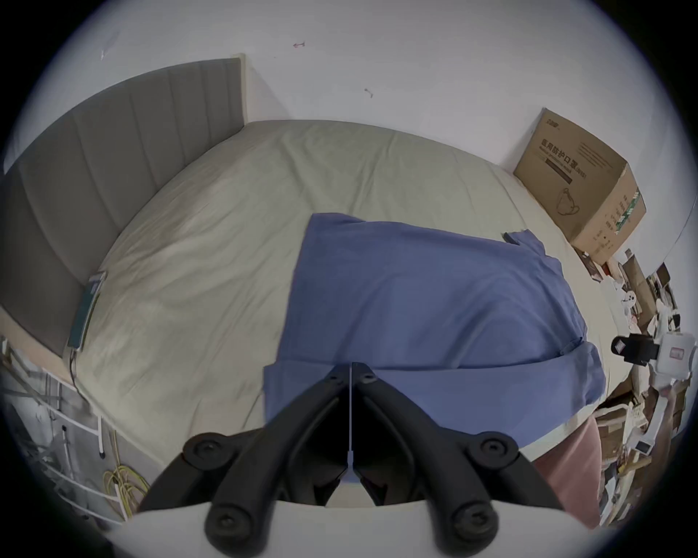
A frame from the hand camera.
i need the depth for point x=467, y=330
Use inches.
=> Point x=467, y=330 sits about 9.8 in away.
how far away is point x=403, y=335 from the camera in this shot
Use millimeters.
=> It's 236 mm away.
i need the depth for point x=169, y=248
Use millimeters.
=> About 266 mm.
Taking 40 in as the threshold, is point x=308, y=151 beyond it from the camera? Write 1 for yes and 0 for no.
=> 0
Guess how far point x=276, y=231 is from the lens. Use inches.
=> Close to 12.3 in.
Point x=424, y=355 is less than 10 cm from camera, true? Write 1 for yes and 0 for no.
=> 0
